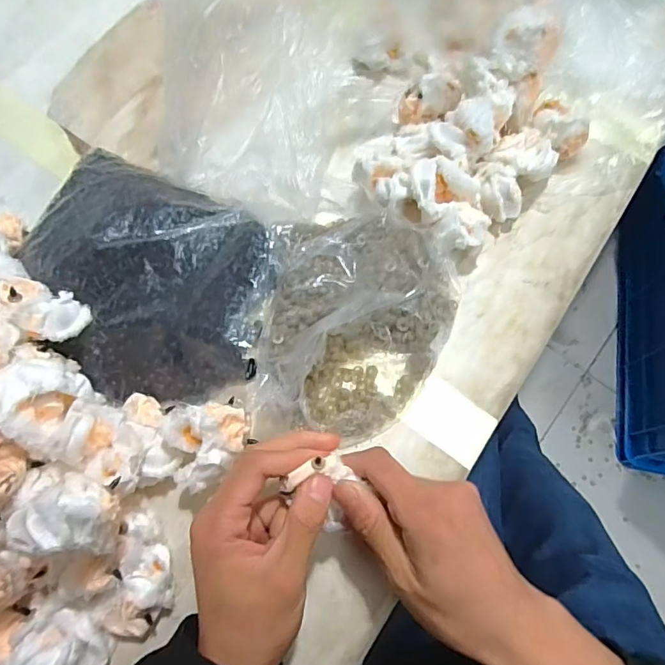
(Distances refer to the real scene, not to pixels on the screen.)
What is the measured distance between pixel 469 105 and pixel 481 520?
0.311m

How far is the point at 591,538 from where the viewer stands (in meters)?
0.509

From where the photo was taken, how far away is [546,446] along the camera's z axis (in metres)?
1.046

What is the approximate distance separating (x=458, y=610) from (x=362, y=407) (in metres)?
0.150

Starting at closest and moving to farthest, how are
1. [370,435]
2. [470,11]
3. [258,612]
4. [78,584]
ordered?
[258,612]
[78,584]
[370,435]
[470,11]

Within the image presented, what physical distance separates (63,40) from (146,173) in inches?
8.92

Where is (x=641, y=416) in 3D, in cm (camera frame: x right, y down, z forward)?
(62.0, 16.8, 97.5)

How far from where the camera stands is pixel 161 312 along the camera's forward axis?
1.238ft

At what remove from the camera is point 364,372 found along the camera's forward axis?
383mm

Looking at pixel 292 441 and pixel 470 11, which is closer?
pixel 292 441

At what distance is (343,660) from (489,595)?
118 mm

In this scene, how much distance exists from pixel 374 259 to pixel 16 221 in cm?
31.8

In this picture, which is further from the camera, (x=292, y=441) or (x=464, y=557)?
(x=292, y=441)

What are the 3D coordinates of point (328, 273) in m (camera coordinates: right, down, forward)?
(-0.003, -0.048, 0.396)

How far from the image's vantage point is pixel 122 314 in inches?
14.84

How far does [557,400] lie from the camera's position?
106.9 centimetres

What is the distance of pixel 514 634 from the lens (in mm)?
263

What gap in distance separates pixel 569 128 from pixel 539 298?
0.490ft

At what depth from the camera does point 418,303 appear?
0.380 m

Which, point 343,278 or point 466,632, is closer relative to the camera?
point 466,632

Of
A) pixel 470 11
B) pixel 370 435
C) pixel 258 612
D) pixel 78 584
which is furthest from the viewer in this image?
pixel 470 11

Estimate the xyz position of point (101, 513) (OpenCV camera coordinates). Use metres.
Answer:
(-0.129, 0.102, 0.280)

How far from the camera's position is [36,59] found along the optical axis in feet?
1.678
